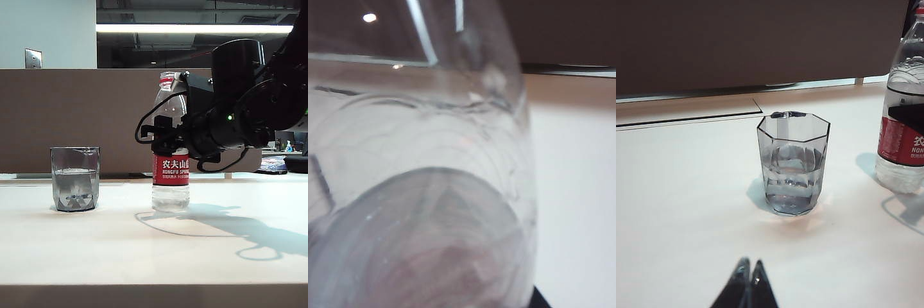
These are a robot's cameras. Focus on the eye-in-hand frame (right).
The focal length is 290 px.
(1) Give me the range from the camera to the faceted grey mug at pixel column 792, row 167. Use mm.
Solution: 304 mm from the camera.
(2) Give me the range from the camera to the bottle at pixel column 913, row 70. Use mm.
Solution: 312 mm from the camera.
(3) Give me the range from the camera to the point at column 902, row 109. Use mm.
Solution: 330 mm from the camera.
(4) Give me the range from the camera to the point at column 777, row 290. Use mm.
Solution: 257 mm from the camera.
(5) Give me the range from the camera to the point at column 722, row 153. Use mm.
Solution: 469 mm from the camera.
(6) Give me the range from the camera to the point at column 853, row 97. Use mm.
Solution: 709 mm from the camera.
